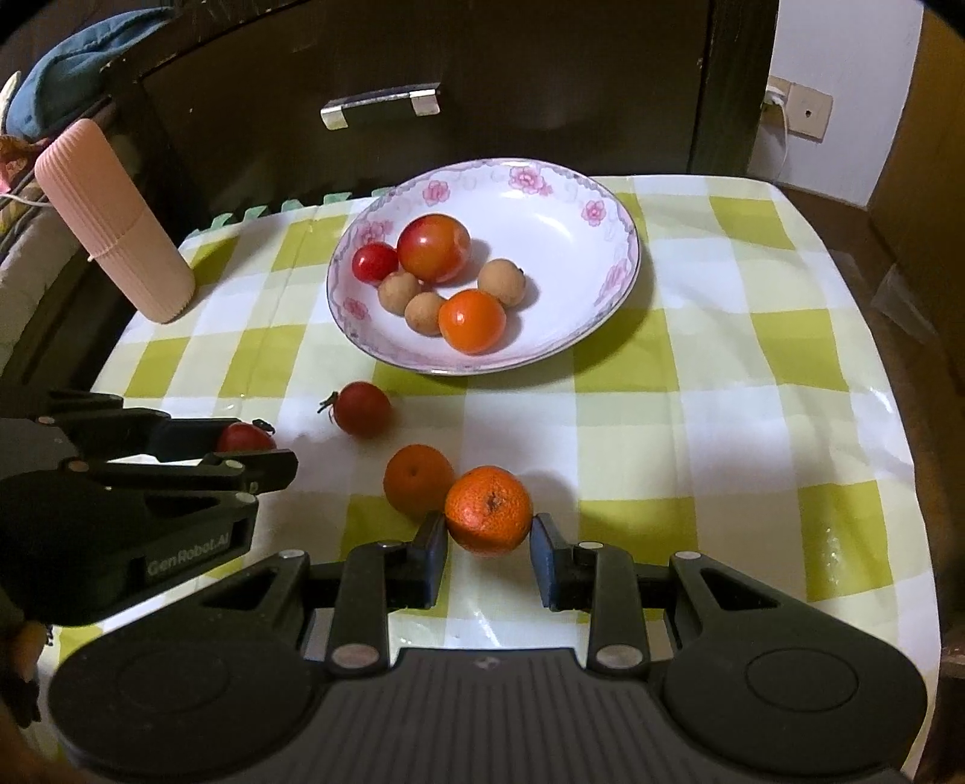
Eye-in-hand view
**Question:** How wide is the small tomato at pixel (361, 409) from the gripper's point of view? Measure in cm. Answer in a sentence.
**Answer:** The true width of the small tomato at pixel (361, 409) is 3.3 centimeters.

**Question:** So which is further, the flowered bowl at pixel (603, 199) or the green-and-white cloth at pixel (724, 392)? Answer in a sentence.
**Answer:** Between the flowered bowl at pixel (603, 199) and the green-and-white cloth at pixel (724, 392), the object deeper in the scene is the flowered bowl.

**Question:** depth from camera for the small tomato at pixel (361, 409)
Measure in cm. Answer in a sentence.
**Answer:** The small tomato at pixel (361, 409) is at a depth of 21.9 centimeters.

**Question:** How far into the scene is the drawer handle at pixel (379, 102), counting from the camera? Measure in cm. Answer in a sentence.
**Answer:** The drawer handle at pixel (379, 102) has a depth from the camera of 25.1 centimeters.

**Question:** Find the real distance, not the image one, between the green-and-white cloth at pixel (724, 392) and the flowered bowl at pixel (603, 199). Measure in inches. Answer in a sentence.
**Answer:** The flowered bowl at pixel (603, 199) lies at a distance from the green-and-white cloth at pixel (724, 392) of about 5.4 inches.

